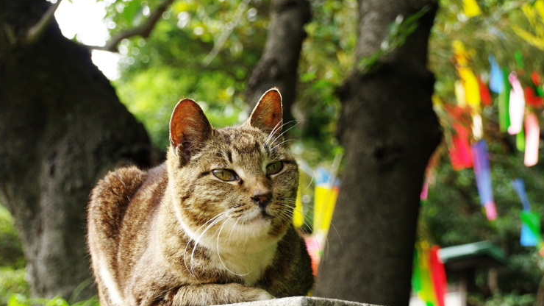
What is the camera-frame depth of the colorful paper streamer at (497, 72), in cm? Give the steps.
Edges: (493, 55), (494, 92)
Real span across the line of sight ≈ 33.2 cm
Apparent span = √((494 − 493)² + (92 − 55)²) = 37 px
Focal length ≈ 620 px
Depth = focal length × real span ÷ apparent span = 620 × 33.2 ÷ 37 = 556.3 cm
